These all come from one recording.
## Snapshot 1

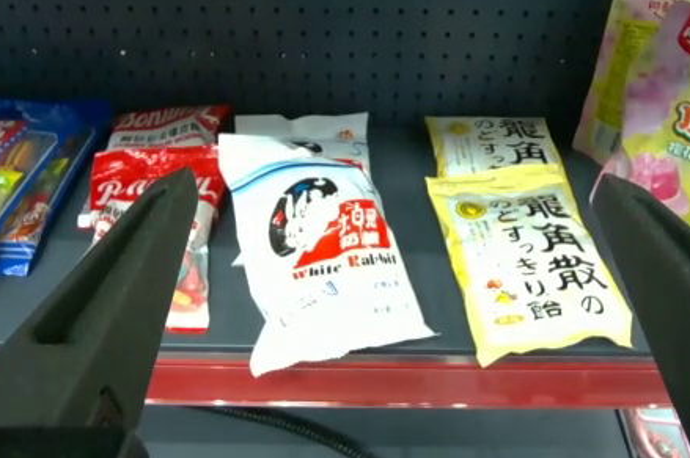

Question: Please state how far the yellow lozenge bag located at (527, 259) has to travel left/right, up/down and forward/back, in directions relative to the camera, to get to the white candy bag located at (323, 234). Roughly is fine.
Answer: left by 14 centimetres, then up by 2 centimetres, then back by 1 centimetre

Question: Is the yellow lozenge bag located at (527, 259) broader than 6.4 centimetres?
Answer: yes

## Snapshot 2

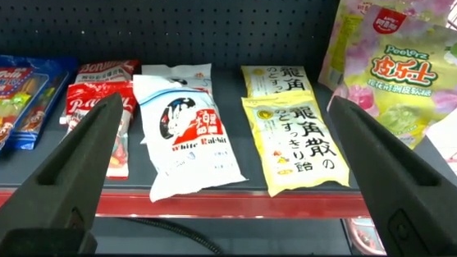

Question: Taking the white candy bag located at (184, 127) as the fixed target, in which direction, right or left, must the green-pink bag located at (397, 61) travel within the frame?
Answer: left

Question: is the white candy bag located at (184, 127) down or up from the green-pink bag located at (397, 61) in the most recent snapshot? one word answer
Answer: down

